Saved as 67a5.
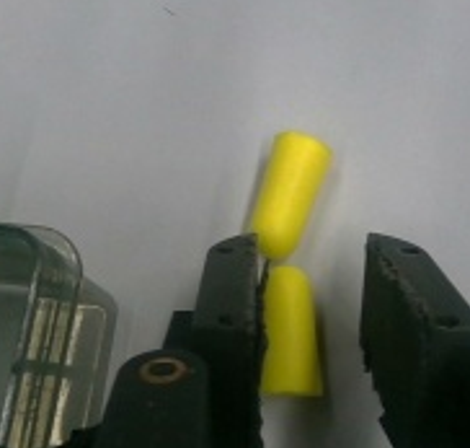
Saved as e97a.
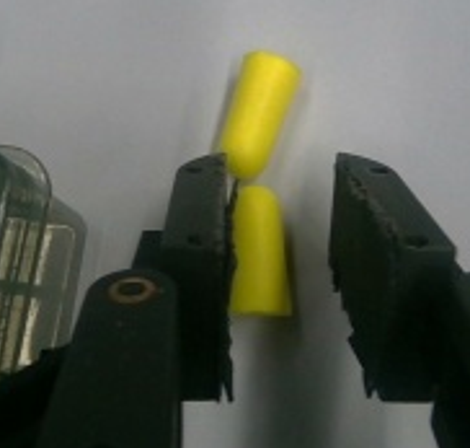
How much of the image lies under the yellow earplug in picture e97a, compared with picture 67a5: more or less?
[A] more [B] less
A
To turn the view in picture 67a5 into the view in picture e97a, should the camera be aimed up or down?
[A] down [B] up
A
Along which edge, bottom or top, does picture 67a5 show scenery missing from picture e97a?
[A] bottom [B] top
B
